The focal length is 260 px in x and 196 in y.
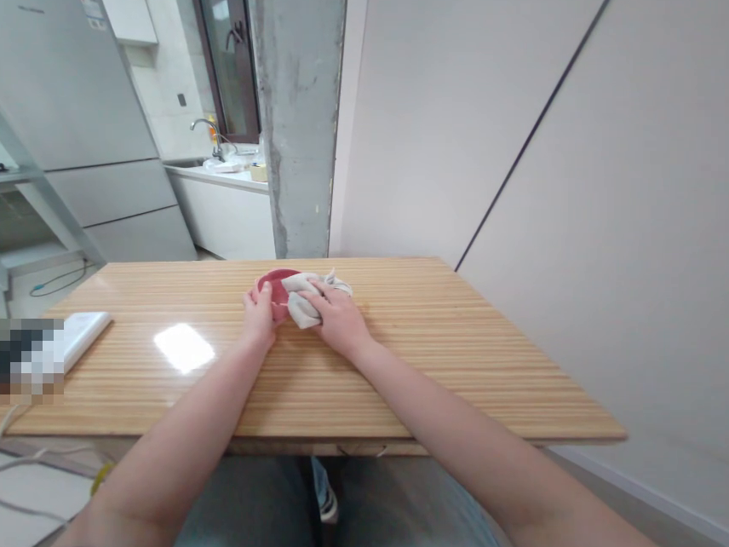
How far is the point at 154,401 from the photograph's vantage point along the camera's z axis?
0.984 feet

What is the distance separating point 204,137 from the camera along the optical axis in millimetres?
1682

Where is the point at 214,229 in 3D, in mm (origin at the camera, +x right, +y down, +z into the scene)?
(-958, -381, 1505)

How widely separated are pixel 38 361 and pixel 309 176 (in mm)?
808

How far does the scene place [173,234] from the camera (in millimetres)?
1369

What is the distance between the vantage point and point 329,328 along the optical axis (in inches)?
15.16

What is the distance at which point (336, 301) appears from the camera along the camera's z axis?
1.288 ft

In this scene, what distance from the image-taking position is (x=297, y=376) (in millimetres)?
371

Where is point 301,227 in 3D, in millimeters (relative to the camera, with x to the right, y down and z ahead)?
(-216, -207, 877)

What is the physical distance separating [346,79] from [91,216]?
1395mm

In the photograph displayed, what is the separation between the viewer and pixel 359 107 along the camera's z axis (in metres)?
0.604

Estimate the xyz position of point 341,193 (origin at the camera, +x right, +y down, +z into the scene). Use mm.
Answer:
(-68, -309, 772)

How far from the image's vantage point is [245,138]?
5.710 ft

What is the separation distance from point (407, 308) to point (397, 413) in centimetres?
24.0

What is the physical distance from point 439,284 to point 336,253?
1.351 ft

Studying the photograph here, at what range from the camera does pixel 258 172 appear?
0.972 metres
